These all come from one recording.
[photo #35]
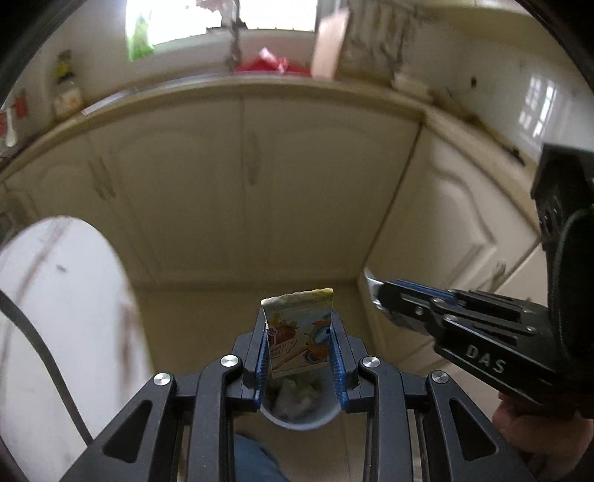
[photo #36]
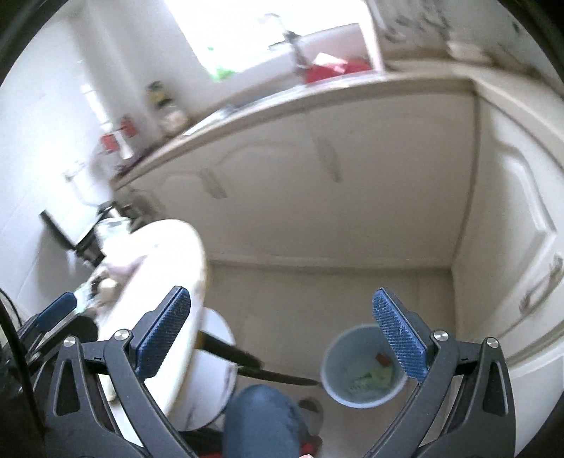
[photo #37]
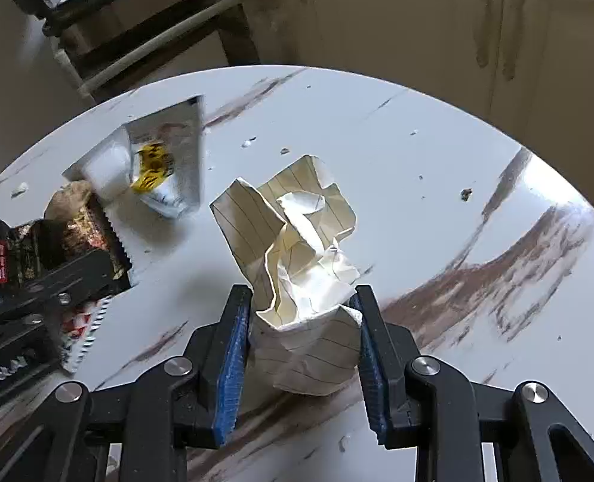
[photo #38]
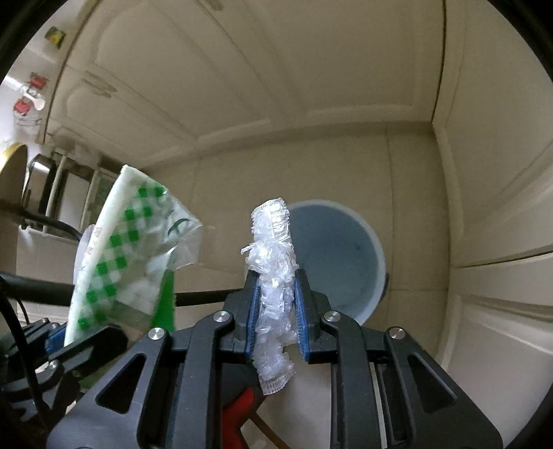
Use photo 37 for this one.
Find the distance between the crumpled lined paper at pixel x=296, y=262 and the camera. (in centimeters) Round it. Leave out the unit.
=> 13
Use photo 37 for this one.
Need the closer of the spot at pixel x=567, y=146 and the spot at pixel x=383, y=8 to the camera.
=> spot at pixel x=567, y=146
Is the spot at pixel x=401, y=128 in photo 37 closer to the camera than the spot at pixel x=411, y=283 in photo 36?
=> Yes
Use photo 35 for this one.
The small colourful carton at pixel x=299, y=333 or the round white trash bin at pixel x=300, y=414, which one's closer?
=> small colourful carton
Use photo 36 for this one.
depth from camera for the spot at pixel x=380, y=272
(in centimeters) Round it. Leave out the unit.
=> 93
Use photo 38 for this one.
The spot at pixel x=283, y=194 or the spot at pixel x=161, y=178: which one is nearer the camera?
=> spot at pixel x=283, y=194
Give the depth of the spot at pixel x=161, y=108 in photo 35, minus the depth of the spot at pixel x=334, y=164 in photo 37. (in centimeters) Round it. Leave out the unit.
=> 20
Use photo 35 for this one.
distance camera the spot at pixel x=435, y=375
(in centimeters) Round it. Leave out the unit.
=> 7
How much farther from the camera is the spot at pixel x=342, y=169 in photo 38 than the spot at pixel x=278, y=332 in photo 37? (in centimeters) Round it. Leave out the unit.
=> 53
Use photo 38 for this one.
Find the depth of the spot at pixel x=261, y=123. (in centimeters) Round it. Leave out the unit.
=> 65
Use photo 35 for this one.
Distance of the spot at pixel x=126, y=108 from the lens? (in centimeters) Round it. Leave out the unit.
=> 36
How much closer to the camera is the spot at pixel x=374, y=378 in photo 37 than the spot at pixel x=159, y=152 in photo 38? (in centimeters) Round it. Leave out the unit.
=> 77
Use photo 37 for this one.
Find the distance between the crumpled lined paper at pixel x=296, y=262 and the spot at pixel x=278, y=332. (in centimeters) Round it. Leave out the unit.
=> 3
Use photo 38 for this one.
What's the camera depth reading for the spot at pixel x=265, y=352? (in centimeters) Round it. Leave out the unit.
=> 9
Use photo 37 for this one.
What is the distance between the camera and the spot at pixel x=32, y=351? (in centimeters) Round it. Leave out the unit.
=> 9
